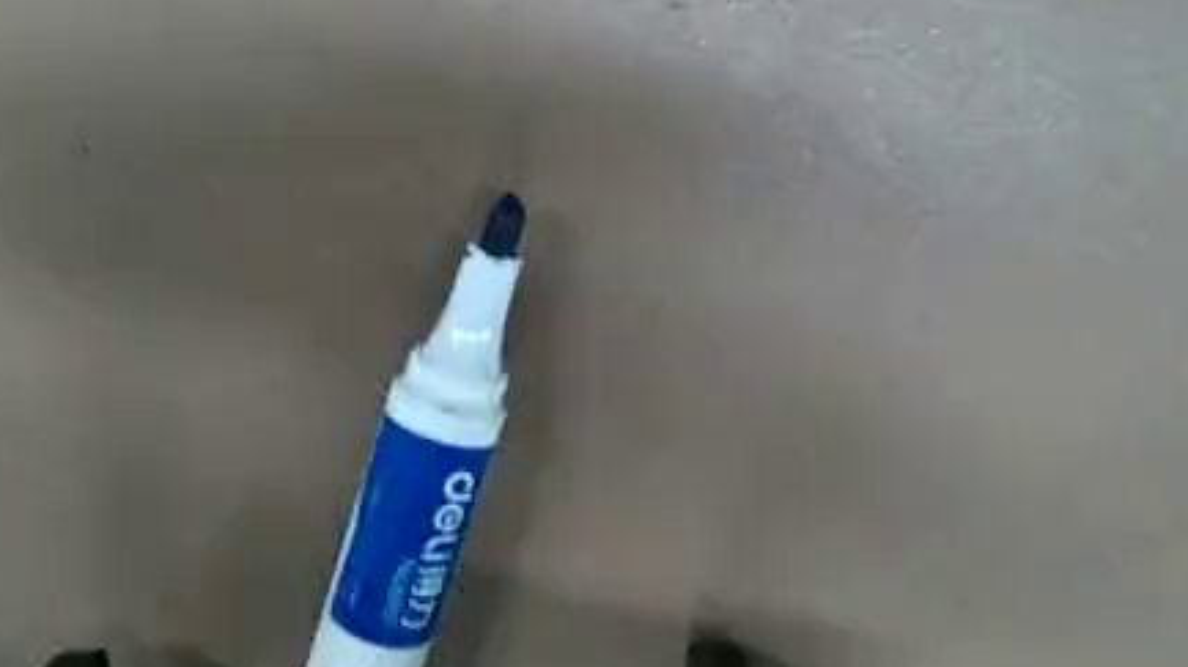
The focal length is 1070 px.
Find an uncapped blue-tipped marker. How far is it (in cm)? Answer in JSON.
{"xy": [412, 506], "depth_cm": 13.2}
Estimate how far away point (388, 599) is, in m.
0.134
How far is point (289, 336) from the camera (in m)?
0.141
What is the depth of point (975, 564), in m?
0.137
